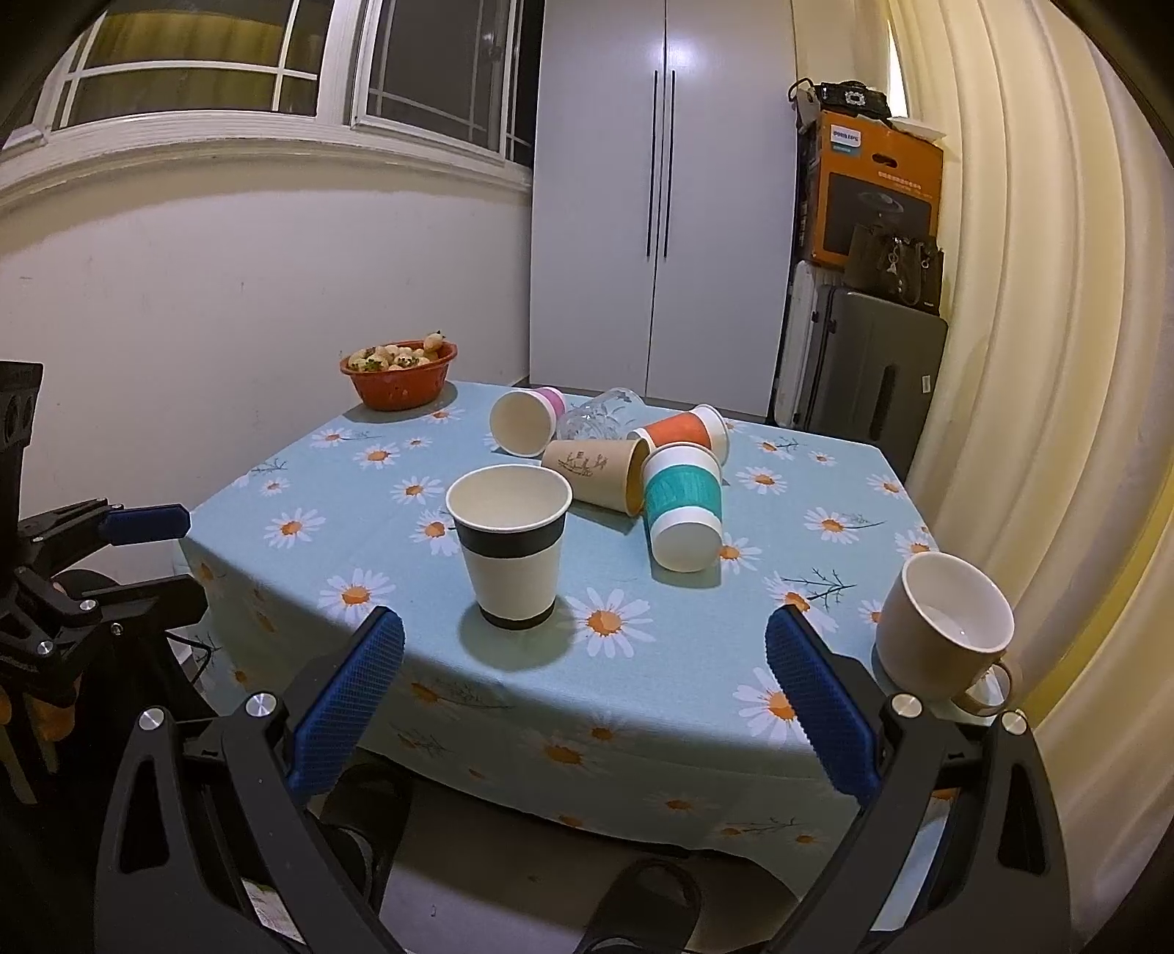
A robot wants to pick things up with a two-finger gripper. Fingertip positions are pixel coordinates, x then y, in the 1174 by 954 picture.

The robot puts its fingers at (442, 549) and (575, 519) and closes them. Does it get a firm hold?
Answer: Yes

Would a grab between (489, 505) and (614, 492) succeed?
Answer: No

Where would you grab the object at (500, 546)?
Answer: [[440, 538], [582, 529]]

